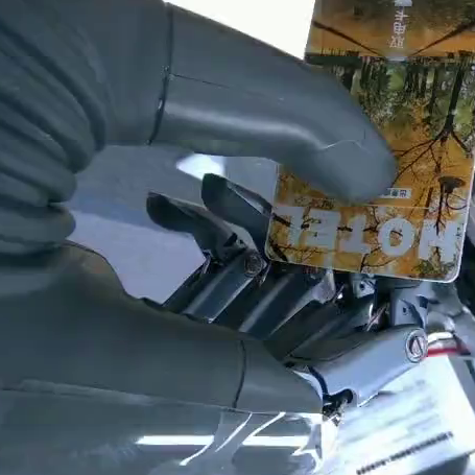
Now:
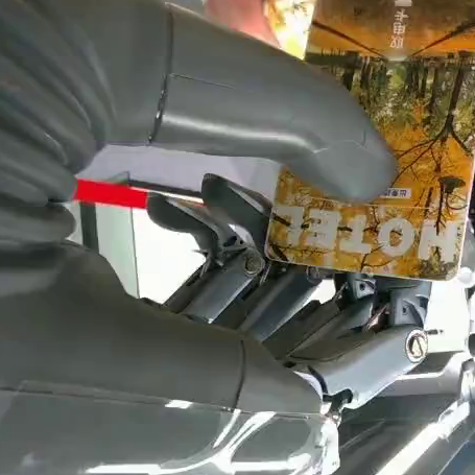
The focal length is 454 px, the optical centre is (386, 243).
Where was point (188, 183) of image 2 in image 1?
hidden
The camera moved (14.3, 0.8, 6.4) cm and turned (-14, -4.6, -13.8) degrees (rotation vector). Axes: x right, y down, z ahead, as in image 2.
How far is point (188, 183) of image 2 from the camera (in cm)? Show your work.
In image 1: hidden, so can't triangulate
Depth: about 341.8 cm
